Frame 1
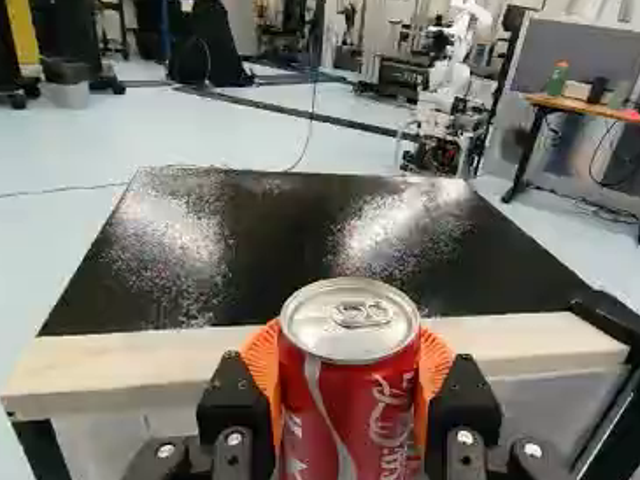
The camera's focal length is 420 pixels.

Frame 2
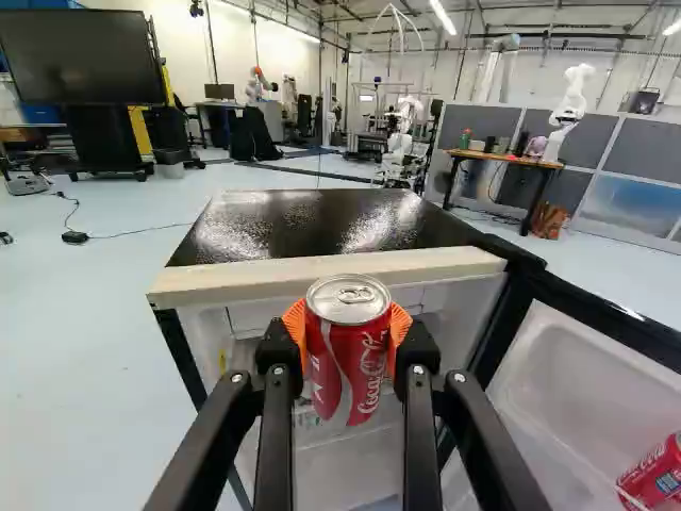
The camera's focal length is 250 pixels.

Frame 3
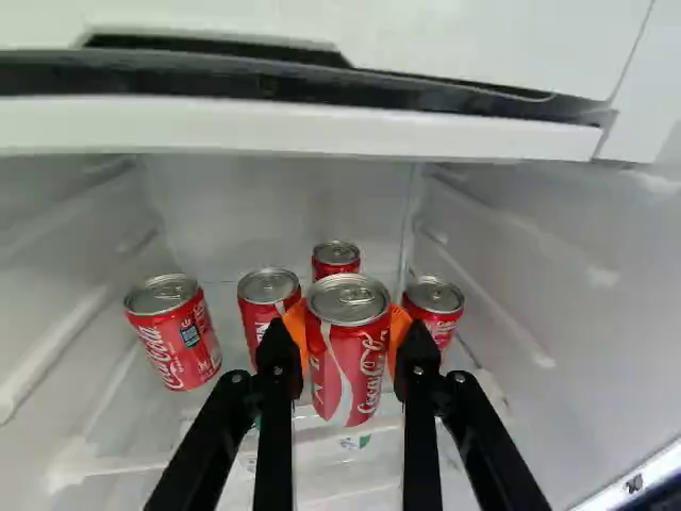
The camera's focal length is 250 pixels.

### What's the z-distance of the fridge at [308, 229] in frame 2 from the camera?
That's 16 inches.

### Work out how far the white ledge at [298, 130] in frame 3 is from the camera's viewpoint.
Looks like 4 inches.

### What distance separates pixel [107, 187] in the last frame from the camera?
Close to 10 inches.

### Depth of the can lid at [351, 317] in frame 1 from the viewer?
I'd estimate 6 inches.

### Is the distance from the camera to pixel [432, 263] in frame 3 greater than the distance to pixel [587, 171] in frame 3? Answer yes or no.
yes

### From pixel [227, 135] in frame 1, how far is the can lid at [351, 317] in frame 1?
Around 152 inches, point to point.

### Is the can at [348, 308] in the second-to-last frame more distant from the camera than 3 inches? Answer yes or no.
yes

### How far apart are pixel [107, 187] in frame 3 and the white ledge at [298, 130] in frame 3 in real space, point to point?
About 11 inches.

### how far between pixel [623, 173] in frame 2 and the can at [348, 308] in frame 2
Just about 151 inches.

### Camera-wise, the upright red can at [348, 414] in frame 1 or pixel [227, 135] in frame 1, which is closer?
Pretty sure it's the upright red can at [348, 414] in frame 1.

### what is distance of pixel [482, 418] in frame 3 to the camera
About 4 inches.

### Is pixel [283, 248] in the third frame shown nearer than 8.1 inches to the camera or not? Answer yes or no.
no

